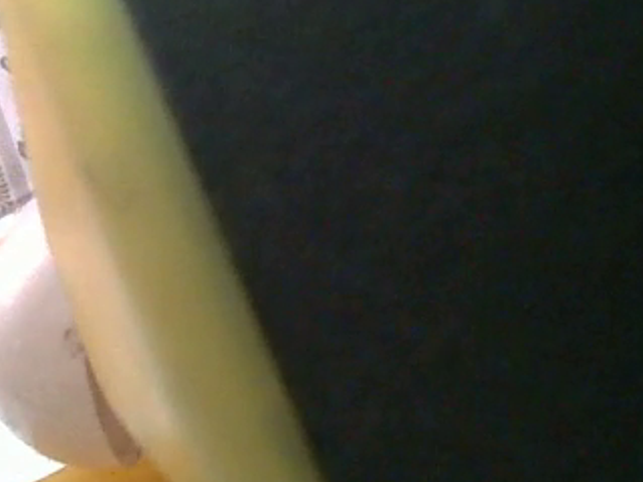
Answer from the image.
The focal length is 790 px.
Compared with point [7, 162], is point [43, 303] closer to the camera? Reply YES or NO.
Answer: YES
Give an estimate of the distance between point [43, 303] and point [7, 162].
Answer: 25.3in
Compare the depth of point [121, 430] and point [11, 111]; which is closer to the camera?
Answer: point [121, 430]
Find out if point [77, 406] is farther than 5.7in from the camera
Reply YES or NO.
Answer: NO
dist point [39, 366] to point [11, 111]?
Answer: 25.1in
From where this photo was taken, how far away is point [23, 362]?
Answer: 2.5in
